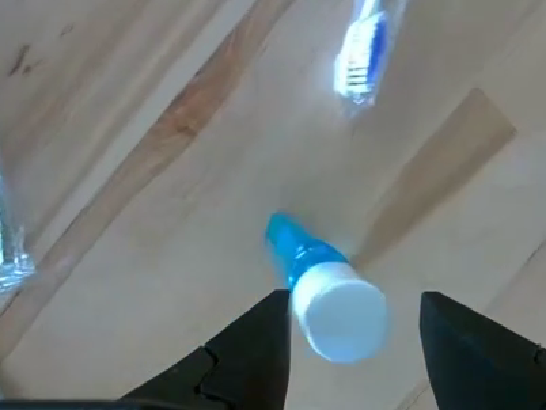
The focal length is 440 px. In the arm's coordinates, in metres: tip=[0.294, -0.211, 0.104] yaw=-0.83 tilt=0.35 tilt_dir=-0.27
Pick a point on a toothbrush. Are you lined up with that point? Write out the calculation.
Toothbrush: at (366, 42)
Going straight down, the gripper lands at: (268, 240)
Error right in the picture ~ 0.044 m
Error up in the picture ~ 0.091 m
Picture right, in the arm's axes = (cos(yaw), sin(yaw)) = (cos(-0.83), sin(-0.83)) = (0.675, -0.738)
Picture up, in the arm's axes = (-sin(yaw), cos(yaw)) = (0.738, 0.675)
Move = error right * picture right + error up * picture up = 0.044 * (0.675, -0.738) + 0.091 * (0.738, 0.675) = (0.097, 0.029) m
Target = tip + move = (0.294, -0.211) + (0.097, 0.029) = (0.391, -0.182) m
Length of the move = sqrt(0.097**2 + 0.029**2) = 0.101 m
Lined up (within 0.02 m)? 0.101 >= 0.02, so no
